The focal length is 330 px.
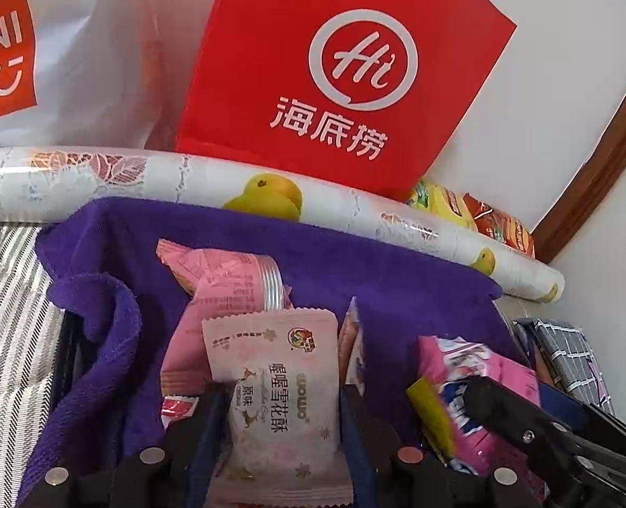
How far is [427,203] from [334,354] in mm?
295

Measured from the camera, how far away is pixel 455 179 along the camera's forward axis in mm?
474

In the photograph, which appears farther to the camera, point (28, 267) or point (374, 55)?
point (374, 55)

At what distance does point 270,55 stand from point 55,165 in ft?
0.516

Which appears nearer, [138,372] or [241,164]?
[138,372]

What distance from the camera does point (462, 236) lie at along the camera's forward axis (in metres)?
0.307

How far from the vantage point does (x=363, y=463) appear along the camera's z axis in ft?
0.244

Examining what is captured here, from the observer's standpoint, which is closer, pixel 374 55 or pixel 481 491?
pixel 481 491

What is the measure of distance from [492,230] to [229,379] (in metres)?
0.473

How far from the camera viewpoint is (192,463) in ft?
0.202

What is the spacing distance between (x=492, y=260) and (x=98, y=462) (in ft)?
1.259

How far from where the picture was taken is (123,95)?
0.186m

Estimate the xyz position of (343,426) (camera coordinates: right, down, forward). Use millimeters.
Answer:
(11, 58, 100)

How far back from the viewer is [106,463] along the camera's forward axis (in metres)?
0.090

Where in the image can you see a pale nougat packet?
(281, 409)

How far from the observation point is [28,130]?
0.143 m

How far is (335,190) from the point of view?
237 mm

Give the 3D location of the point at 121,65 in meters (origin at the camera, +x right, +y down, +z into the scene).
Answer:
(-0.121, -0.135, 0.168)
